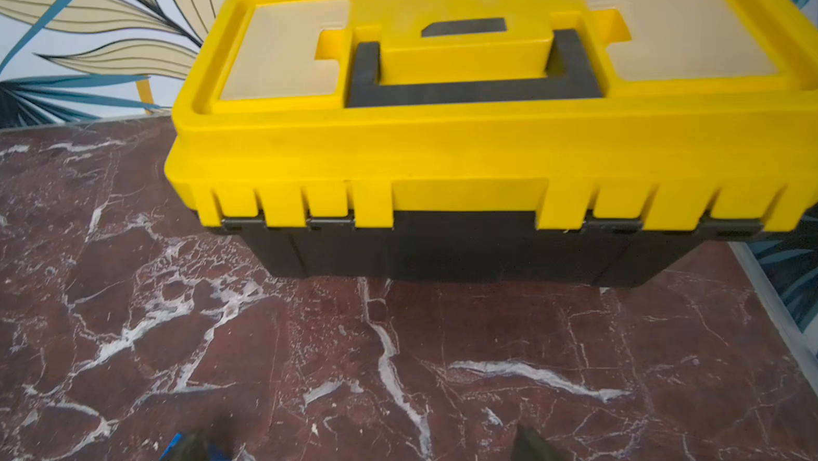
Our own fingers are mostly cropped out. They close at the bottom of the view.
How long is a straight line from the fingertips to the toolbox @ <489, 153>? About 0.140 meters.
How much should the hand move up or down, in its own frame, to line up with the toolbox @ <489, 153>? Up 0.047 meters.
